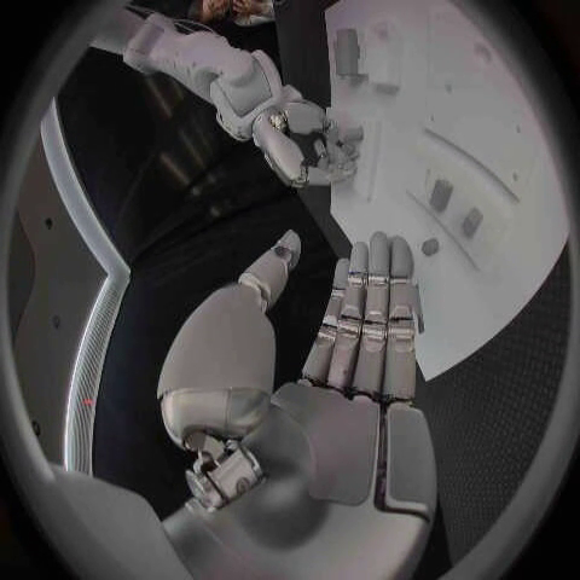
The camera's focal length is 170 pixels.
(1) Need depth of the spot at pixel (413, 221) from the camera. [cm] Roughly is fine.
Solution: 17 cm
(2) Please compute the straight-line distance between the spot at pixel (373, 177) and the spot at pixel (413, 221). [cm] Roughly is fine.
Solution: 9 cm
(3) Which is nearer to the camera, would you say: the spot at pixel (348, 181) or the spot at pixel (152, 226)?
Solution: The spot at pixel (348, 181)
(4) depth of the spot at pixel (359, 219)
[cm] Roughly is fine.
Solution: 31 cm
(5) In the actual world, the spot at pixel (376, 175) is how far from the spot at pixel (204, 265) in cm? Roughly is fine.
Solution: 139 cm
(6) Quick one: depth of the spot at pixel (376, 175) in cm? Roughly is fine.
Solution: 21 cm
